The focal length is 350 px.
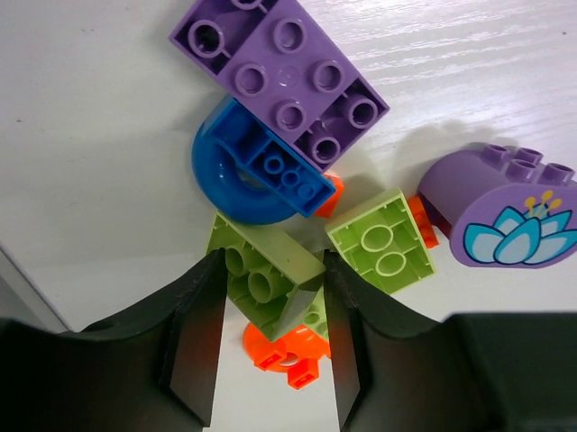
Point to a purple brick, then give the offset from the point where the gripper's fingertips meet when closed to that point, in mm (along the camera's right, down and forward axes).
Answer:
(288,76), offset (6, -60, -45)

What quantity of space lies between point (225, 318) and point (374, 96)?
0.128 meters

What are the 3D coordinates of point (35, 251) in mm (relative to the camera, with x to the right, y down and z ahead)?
(-106, 15, 145)

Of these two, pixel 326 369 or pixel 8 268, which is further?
pixel 326 369

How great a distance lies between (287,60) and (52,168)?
94 millimetres

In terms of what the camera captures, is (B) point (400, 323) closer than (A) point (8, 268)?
Yes

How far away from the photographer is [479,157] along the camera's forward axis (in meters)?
0.141

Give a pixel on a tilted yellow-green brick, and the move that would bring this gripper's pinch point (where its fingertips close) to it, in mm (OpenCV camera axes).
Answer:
(263,277), offset (-4, 6, -8)

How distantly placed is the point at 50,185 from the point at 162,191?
4.1cm

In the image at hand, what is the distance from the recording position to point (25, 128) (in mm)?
120

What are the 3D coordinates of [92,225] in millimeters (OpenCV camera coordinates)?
(-81, 4, 142)

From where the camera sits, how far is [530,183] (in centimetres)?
12.3

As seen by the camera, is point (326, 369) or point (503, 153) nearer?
point (503, 153)

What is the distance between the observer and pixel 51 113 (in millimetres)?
119

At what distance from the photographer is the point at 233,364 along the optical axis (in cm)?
20.0

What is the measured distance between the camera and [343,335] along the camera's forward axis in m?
0.096

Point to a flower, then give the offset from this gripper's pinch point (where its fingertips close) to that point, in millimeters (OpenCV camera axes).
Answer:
(505, 211), offset (84, -20, -22)

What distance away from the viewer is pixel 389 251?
0.144 meters

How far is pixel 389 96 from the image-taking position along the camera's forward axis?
5.15 inches

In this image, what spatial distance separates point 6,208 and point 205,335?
96mm
